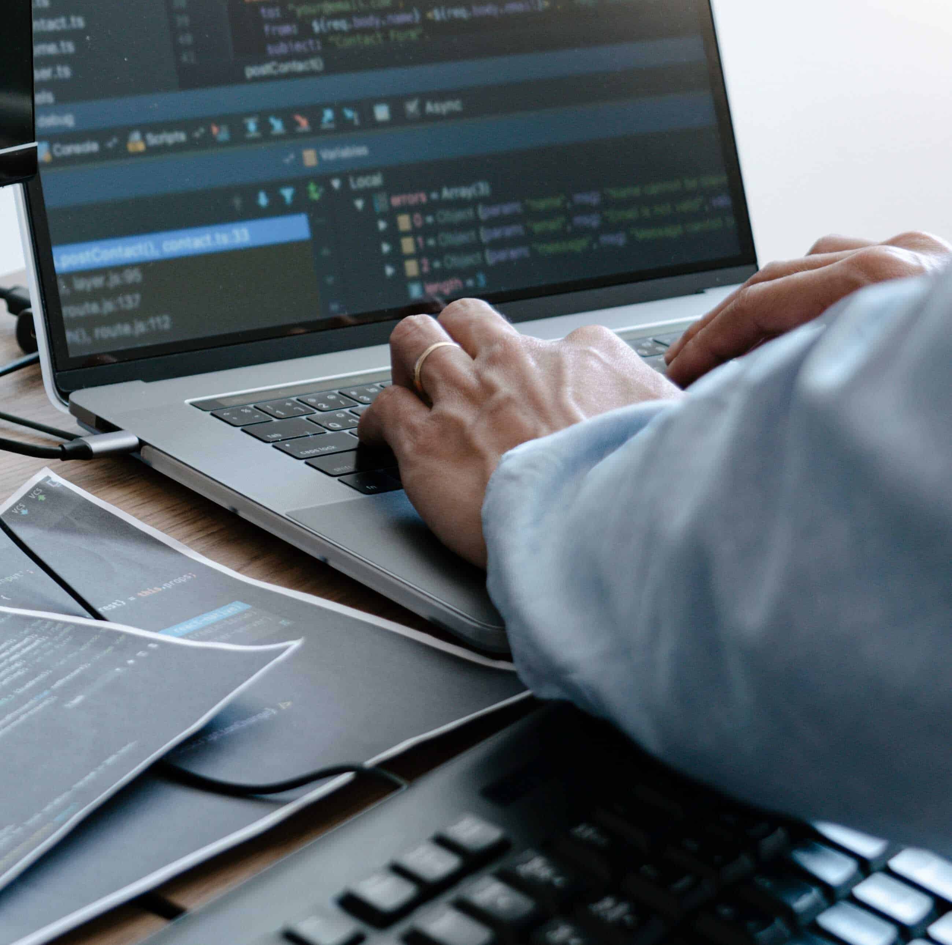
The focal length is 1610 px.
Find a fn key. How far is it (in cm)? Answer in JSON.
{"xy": [371, 482], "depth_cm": 45.1}
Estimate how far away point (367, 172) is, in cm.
57.0
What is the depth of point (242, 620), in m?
0.39
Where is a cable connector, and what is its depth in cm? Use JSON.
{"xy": [100, 445], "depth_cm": 48.2}
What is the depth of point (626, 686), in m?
0.32
